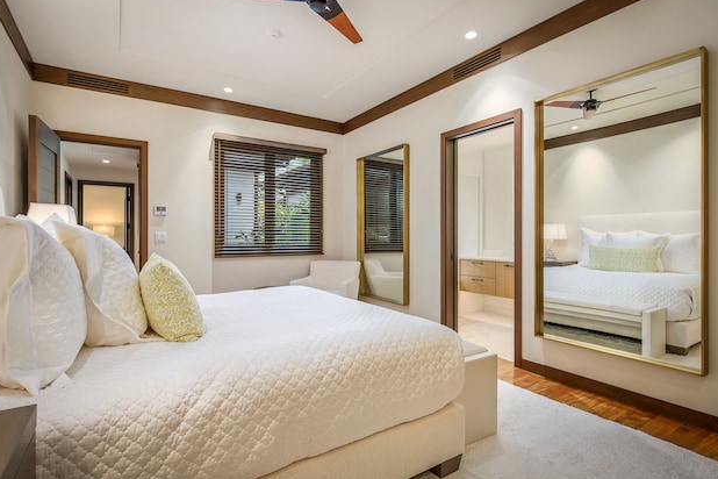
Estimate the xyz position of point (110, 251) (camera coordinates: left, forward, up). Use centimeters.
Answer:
(110, 155, -5)

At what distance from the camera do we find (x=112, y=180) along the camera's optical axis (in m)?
6.69

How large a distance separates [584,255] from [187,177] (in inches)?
155

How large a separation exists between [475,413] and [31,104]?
175 inches

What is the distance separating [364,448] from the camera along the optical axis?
1.38 m

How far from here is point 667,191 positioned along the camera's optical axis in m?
2.19

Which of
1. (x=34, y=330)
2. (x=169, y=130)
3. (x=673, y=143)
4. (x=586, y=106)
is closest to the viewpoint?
(x=34, y=330)

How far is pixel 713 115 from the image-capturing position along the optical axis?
6.53ft

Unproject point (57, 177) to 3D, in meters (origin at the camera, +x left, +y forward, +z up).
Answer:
(2.99, 3.46, 0.62)

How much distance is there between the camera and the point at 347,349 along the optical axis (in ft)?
4.69

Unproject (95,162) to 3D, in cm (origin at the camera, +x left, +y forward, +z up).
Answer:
(451, 599, 132)

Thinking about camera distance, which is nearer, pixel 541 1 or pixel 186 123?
pixel 541 1

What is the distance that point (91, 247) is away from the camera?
55.3 inches

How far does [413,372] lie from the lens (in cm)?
152

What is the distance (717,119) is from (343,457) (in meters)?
2.60

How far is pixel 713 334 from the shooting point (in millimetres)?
2002

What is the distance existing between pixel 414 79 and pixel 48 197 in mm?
3653

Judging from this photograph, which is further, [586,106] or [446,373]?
[586,106]

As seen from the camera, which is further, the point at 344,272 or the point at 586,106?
the point at 344,272

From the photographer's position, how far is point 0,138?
94.3 inches

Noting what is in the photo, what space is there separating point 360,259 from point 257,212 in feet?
4.84

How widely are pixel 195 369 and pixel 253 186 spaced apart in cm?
351

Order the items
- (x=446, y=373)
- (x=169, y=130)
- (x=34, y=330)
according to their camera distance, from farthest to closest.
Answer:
(x=169, y=130) → (x=446, y=373) → (x=34, y=330)
